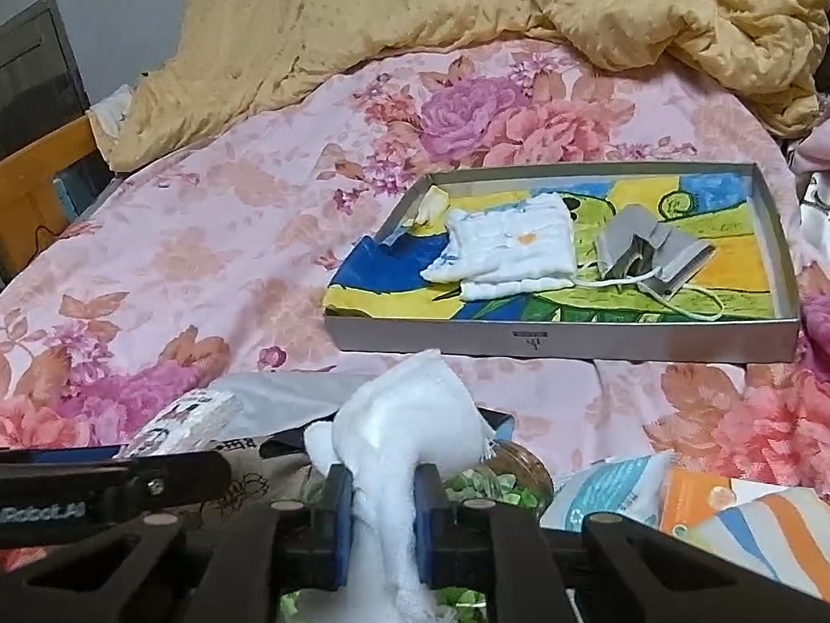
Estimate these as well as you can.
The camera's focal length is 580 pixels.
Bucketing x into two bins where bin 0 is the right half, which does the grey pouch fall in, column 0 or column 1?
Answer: column 0
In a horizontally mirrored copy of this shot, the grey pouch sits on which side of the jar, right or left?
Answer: left
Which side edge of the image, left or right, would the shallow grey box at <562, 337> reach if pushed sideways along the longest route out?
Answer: left
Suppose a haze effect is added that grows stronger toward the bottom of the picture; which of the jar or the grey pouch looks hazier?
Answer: the jar
